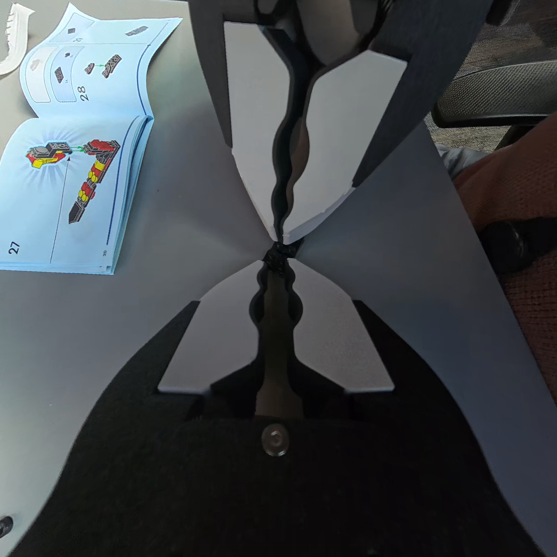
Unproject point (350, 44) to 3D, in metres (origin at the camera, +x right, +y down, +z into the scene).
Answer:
(0.027, -0.089, 0.089)

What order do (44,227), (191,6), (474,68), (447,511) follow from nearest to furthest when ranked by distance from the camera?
(447,511)
(191,6)
(44,227)
(474,68)

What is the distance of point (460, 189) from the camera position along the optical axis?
19.5 cm

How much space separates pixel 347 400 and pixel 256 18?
0.399 ft

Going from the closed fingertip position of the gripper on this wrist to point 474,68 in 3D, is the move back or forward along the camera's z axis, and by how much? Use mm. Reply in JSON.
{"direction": "forward", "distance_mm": 965}

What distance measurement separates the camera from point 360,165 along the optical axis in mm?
93

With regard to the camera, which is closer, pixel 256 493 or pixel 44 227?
pixel 256 493

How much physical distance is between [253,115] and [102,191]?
13.4 cm

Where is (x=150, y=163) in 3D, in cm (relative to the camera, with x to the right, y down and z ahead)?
(-10.0, -8.9, 18.2)

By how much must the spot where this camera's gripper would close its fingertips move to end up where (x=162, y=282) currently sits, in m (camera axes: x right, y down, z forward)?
(-0.076, 0.013, 0.012)

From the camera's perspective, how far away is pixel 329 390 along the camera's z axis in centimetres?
6.5

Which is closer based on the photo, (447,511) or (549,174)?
(447,511)

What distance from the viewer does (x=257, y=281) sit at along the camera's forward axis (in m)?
0.105

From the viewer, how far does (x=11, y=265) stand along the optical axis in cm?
16.3

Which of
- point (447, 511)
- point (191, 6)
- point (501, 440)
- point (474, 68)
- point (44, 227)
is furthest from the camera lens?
point (474, 68)

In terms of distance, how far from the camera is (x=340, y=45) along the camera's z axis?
0.092 m

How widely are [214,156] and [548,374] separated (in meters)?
0.247

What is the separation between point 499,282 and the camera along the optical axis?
141 millimetres

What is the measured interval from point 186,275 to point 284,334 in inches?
2.98

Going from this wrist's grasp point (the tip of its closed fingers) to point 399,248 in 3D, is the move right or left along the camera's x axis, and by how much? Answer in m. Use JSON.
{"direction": "right", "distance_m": 0.079}

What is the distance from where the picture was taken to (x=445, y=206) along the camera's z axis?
157 millimetres

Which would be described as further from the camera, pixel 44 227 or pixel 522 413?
pixel 44 227

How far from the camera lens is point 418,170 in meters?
0.166

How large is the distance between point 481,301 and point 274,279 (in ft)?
0.409

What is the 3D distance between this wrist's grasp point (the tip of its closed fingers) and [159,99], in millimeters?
184

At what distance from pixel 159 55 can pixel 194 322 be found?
0.879ft

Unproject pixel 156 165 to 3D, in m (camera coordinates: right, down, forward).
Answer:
(-0.094, -0.088, 0.181)
